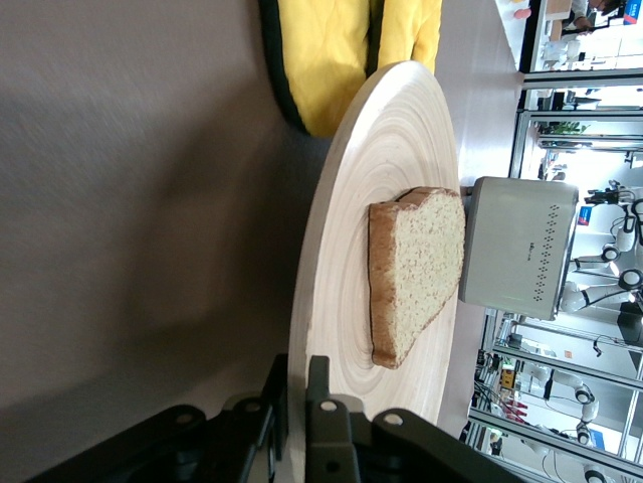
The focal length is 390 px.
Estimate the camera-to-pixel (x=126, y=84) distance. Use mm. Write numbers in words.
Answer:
One hundred thirty-two millimetres
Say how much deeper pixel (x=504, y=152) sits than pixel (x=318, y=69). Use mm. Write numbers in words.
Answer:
Nine hundred sixty-six millimetres
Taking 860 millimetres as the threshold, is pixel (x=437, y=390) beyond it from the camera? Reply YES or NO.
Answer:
NO
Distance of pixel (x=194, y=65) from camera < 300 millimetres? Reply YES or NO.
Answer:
YES
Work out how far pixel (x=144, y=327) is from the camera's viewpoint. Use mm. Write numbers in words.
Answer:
One hundred fifty-three millimetres
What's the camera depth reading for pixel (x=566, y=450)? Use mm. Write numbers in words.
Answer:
One thousand two hundred ninety-five millimetres
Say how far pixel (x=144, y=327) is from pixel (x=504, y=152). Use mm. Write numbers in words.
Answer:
One thousand two hundred twenty-seven millimetres
